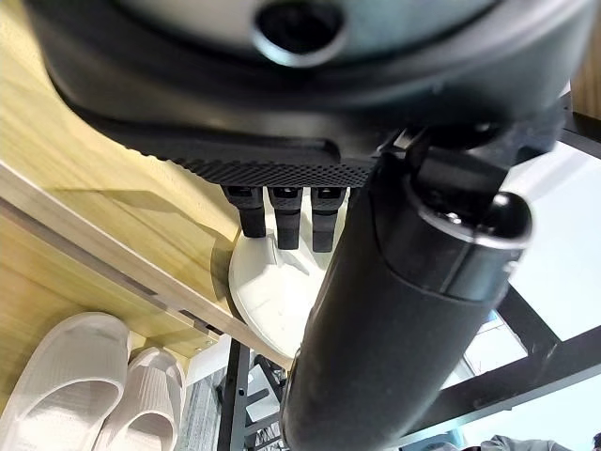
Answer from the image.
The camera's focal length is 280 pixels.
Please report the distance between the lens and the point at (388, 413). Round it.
8 cm
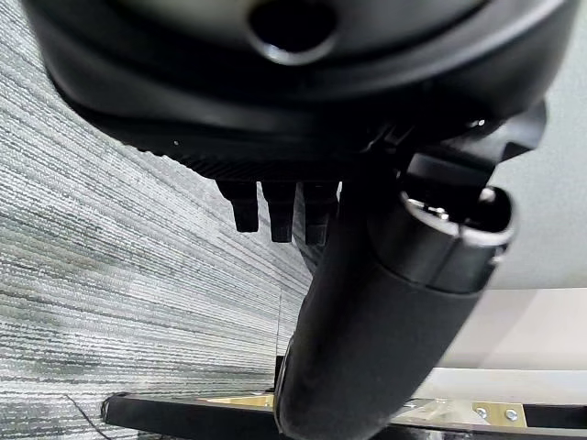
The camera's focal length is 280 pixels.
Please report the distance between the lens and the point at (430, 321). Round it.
7 cm
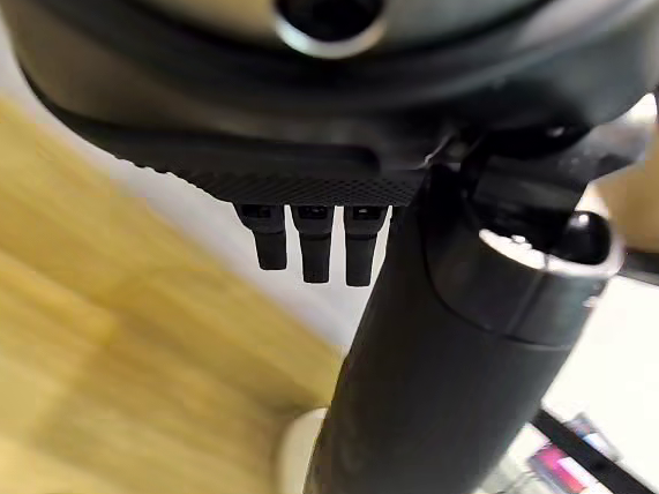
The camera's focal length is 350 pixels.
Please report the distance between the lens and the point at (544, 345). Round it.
6 cm
